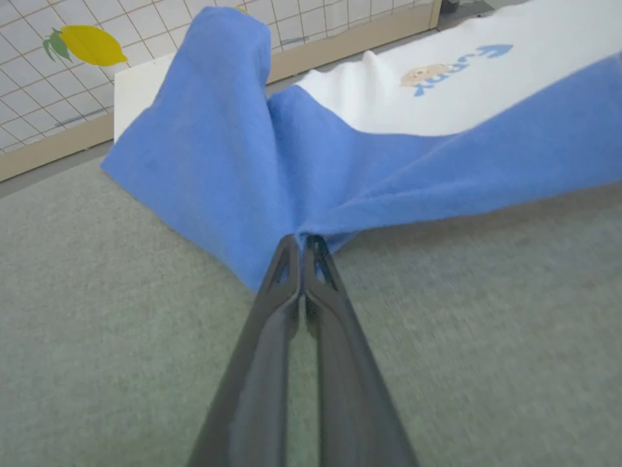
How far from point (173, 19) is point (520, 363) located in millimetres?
697

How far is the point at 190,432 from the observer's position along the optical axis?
121 mm

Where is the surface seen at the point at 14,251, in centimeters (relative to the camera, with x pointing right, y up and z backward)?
(-18.9, -1.2, -18.5)

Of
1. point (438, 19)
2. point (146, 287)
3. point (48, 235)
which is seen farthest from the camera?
point (438, 19)

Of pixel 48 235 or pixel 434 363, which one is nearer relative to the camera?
pixel 434 363

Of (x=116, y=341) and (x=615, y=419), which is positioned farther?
(x=116, y=341)

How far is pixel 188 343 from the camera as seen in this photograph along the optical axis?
13.7cm

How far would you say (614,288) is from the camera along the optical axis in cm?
11.9

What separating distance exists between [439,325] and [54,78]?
794mm

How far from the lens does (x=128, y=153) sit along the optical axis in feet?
0.672

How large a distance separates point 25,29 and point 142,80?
20.1 centimetres

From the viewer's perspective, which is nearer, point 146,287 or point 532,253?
point 532,253

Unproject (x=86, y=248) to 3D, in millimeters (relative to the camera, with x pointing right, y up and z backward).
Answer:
(-130, -9, -174)

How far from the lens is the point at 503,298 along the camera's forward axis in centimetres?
12.4

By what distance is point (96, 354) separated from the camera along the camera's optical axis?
142mm

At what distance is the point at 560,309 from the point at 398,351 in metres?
0.060

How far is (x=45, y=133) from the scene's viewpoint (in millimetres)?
667

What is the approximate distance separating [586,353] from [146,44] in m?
0.737

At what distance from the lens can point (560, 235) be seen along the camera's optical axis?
0.131m

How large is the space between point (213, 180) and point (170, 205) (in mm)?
32

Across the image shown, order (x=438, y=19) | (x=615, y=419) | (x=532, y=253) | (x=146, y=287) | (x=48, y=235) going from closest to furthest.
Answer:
1. (x=615, y=419)
2. (x=532, y=253)
3. (x=146, y=287)
4. (x=48, y=235)
5. (x=438, y=19)

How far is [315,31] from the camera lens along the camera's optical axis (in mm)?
647

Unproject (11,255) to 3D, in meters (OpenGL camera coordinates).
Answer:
(-0.190, -0.014, -0.184)
